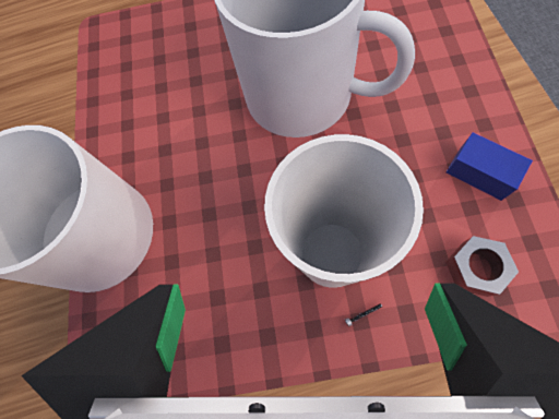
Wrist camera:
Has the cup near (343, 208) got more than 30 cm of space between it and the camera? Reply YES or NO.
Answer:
NO
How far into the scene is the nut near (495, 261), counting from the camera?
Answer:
22.9 cm
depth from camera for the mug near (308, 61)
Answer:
20.4 cm
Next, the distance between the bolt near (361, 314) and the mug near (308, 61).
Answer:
15.7 cm
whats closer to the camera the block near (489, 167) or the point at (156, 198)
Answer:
The block near (489, 167)
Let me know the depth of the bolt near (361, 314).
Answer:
23.0 cm
